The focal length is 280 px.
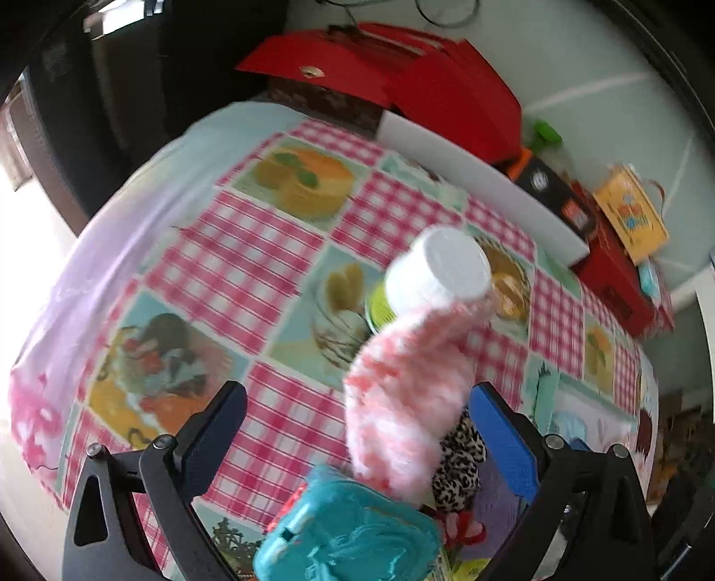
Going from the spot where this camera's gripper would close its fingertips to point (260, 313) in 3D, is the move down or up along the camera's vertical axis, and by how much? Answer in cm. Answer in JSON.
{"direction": "up", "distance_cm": 3.0}

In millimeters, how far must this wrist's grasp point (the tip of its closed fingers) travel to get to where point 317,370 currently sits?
82

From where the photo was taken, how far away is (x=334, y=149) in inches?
11.89

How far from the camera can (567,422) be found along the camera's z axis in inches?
8.53

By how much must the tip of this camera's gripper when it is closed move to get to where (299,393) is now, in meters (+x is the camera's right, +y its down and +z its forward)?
(-0.043, 0.030, 0.065)

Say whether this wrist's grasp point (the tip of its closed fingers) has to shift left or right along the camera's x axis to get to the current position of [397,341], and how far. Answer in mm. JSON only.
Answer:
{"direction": "right", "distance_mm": 23}

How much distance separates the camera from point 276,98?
0.463 m

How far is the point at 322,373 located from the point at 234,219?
0.534 ft

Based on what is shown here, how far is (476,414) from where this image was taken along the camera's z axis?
100mm

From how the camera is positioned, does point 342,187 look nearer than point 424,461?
No

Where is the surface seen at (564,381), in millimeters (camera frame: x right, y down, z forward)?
(238, 85, 239)

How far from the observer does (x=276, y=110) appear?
1.033 feet

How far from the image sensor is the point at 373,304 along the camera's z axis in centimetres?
20.9

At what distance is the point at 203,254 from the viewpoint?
211 mm

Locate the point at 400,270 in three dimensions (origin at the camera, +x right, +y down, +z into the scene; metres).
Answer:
(0.027, -0.023, 0.169)

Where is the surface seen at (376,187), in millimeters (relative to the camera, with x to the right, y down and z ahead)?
(23, -136, 291)

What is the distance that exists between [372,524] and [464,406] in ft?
0.388

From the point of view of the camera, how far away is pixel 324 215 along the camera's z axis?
0.852ft

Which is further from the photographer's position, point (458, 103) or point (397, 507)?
point (458, 103)

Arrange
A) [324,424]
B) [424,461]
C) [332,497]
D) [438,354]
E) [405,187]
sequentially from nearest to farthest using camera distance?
[332,497] → [424,461] → [324,424] → [438,354] → [405,187]

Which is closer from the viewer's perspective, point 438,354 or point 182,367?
point 182,367

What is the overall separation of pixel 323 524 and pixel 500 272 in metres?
0.305

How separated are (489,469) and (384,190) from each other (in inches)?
12.15

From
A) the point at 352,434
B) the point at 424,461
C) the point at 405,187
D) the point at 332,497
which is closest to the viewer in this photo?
the point at 332,497

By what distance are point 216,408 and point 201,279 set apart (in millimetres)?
155

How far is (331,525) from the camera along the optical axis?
95mm

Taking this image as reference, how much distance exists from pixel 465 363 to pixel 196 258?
243 mm
